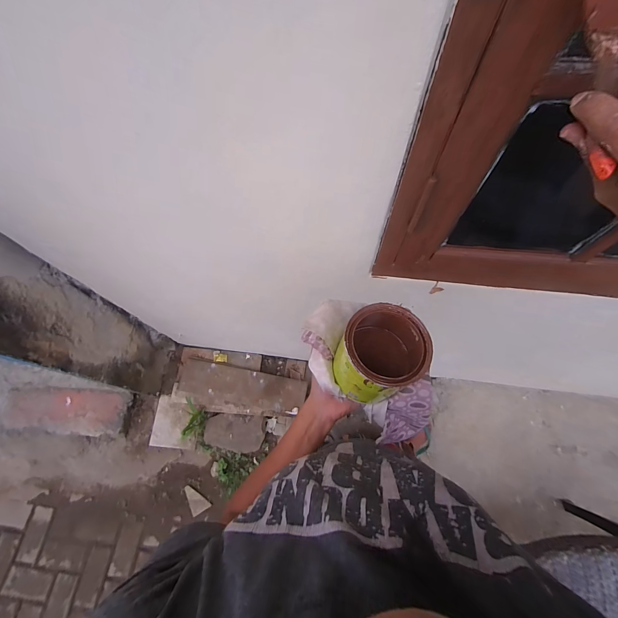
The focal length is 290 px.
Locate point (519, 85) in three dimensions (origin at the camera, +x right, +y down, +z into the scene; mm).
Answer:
(206, -219, 285)

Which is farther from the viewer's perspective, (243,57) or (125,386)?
(125,386)

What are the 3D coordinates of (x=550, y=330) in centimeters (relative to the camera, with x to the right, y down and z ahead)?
(80.0, 7.1, 96.1)

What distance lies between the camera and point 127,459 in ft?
4.450

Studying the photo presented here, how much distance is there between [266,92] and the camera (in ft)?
2.930

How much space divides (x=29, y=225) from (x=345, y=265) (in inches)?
36.99

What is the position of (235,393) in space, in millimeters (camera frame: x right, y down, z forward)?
(-344, 392, 1353)

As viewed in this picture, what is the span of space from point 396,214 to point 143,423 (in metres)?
1.505

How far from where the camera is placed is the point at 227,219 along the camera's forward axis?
1.136 meters

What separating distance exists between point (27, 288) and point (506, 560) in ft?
3.507

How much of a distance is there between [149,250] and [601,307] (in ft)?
4.652

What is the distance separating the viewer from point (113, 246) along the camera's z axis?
0.936 metres

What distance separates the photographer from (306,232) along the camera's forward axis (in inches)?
44.64

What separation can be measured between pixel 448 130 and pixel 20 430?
2045 mm

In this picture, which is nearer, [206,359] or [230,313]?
[230,313]

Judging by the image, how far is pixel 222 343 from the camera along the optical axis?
139.3cm

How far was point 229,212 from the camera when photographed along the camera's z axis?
3.638ft

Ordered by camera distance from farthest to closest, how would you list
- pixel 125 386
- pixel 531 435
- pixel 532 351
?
1. pixel 531 435
2. pixel 125 386
3. pixel 532 351

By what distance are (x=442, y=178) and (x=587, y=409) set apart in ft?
5.128

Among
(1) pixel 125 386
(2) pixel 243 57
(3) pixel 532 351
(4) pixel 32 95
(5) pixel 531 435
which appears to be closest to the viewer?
(4) pixel 32 95

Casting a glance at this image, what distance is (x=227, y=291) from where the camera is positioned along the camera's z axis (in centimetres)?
123.8

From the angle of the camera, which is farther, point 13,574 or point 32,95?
point 13,574

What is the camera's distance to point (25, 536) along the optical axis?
49.72 inches
